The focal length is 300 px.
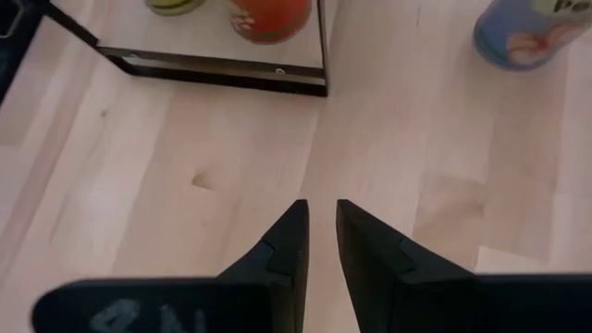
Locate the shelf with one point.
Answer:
(213, 67)

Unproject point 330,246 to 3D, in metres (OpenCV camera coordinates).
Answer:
(0.027, 0.063, 0.234)

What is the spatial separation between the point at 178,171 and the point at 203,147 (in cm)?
3.1

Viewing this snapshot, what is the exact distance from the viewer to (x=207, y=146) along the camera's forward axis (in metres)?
0.27

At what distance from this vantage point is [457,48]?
258 millimetres

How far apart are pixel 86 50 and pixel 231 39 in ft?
0.61

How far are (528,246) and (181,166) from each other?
283 millimetres

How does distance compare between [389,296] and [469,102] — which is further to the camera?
[469,102]

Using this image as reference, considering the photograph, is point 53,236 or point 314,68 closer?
point 314,68

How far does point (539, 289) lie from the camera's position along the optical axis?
0.03 metres

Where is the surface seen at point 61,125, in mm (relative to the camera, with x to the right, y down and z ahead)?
(-233, -40, 293)

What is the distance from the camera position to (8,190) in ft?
0.93

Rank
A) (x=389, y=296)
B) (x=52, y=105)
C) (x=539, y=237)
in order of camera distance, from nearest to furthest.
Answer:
1. (x=389, y=296)
2. (x=539, y=237)
3. (x=52, y=105)

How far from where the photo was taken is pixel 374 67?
0.866ft

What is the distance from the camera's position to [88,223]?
265mm

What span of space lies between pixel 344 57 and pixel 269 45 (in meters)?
0.07

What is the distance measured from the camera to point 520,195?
22.5 centimetres

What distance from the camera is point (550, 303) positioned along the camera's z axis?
3.4cm
